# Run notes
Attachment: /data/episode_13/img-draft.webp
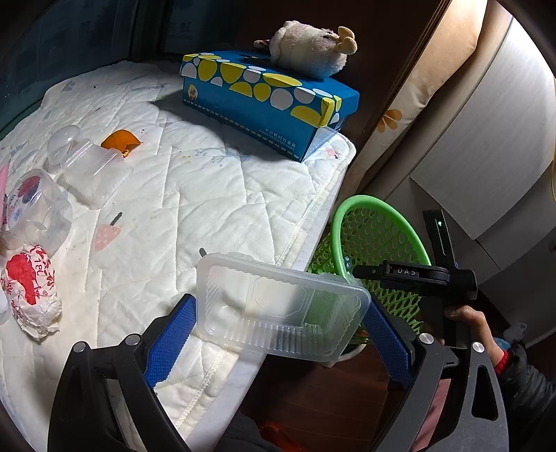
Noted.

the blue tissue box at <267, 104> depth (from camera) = 20.1cm.
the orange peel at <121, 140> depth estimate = 16.8cm.
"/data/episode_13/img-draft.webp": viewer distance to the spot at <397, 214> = 37.7cm.
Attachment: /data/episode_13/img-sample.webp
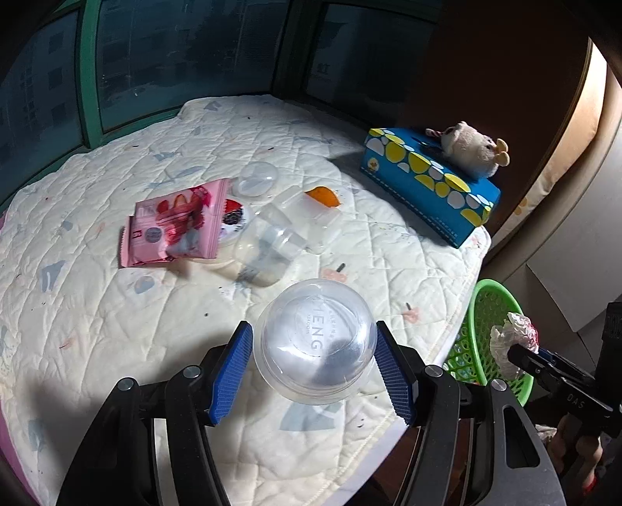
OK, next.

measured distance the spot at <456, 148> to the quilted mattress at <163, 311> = 42.5cm.
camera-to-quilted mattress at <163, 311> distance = 18.5cm.
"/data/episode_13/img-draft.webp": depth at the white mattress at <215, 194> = 18.5cm.
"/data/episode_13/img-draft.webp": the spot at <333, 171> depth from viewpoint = 25.8cm.
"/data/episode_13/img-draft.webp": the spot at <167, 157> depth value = 19.5cm.
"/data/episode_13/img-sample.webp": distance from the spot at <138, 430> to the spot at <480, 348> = 65.7cm.
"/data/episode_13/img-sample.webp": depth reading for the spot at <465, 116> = 31.6cm.
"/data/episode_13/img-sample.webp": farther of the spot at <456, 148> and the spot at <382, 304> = The spot at <456, 148>.
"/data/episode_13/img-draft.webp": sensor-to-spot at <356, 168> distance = 71.2cm.
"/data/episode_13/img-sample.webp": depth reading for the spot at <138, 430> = 4.4cm.
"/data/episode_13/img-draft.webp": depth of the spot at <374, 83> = 25.7cm.
